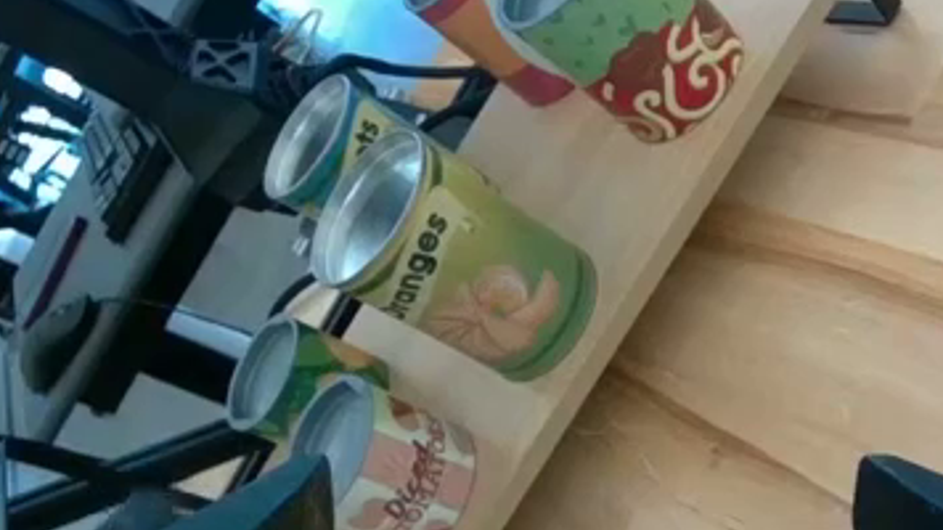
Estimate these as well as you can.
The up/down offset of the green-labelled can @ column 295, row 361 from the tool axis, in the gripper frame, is 10.0 centimeters down.
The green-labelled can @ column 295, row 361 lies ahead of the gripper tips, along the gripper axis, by 29.0 centimeters.
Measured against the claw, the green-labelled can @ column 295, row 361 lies left.
